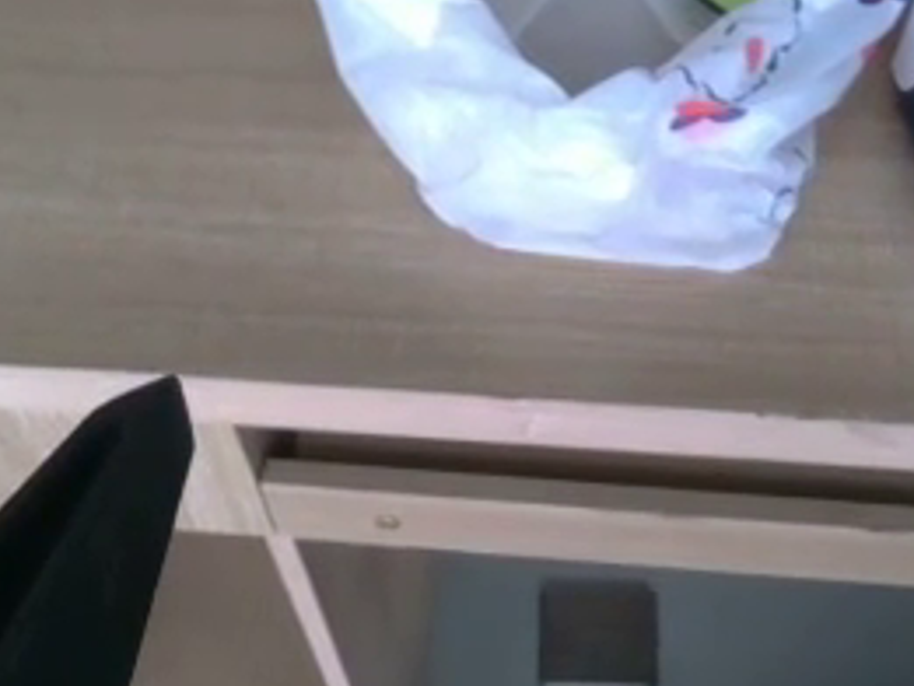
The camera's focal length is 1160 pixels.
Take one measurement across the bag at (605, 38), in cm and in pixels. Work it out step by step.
Real size: about 21.3 cm
Opposite edges: (330, 38), (877, 38)
Size in the image = 877 - 330 = 547 px
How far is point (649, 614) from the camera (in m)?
1.117
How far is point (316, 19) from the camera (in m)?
0.519
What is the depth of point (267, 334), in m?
0.420
